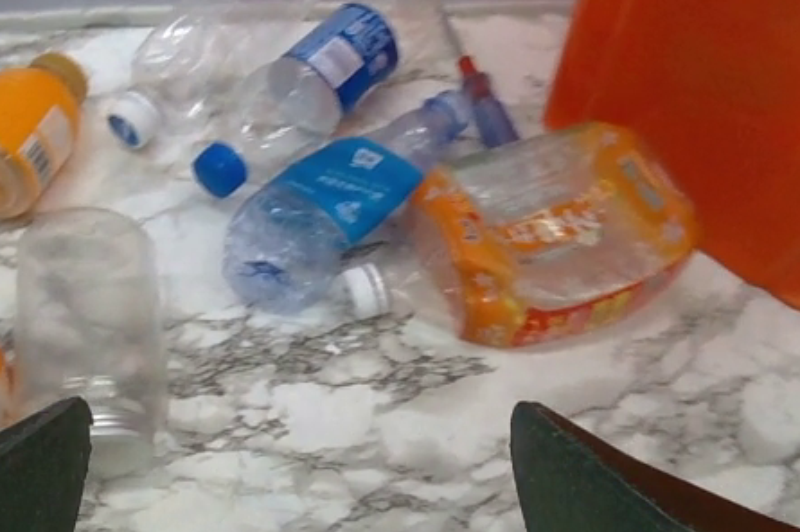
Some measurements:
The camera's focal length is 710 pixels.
For the fingers to line up with the small screwdriver at (491, 117), the hand should shift 118 mm to the right.
To center on the blue-capped bottle at (292, 234), the arm must translate left.
The camera is separated from the orange bin at (734, 33) by 358 mm.
The left-right offset of the orange bin at (734, 33) with respect to the end effector is 214 mm to the right.
The small screwdriver at (491, 117) lies ahead of the gripper tips, along the gripper axis, by 344 mm.
